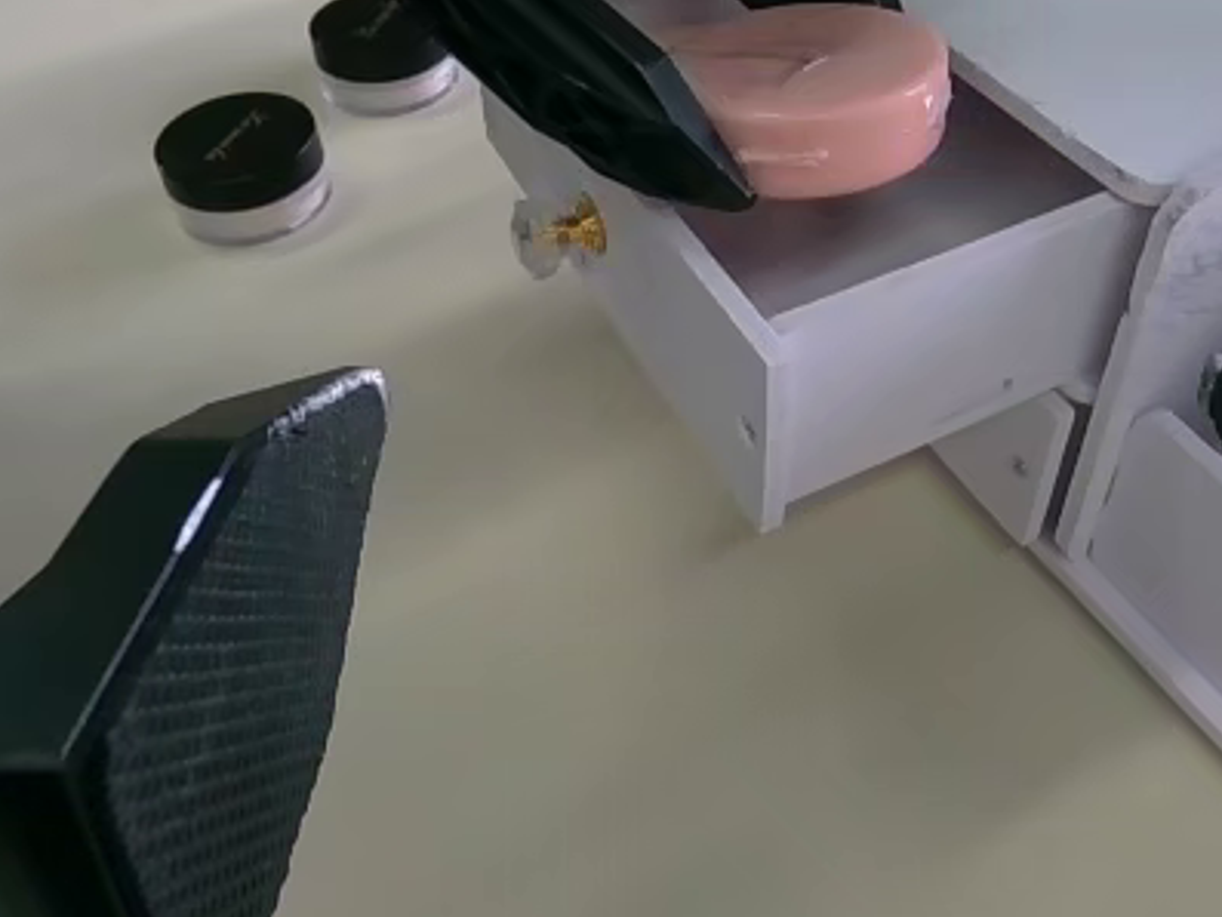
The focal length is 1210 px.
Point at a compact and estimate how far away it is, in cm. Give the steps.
Location: (238, 161)
Edge pixels: (166, 183), (323, 152)
Span in pixels = sqrt((323 - 166)**2 + (183 - 152)**2) = 160 px
Physical span ~ 5.0 cm
Depth = focal length * physical span / span in pixels = 1210 * 5.0 / 160 = 37.8 cm
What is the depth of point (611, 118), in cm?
21.1
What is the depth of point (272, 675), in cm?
7.6
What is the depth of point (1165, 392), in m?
0.25
